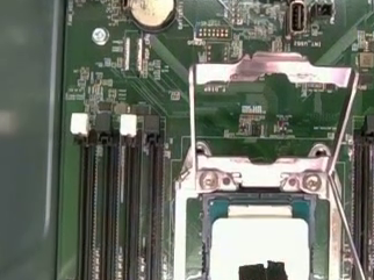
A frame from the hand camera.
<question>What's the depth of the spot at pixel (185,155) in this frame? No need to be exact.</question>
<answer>8 inches</answer>
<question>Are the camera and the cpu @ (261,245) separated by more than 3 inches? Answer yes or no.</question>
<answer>yes</answer>
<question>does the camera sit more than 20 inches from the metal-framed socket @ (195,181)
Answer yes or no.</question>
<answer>no</answer>
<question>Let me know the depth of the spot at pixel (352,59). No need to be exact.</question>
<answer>8 inches</answer>
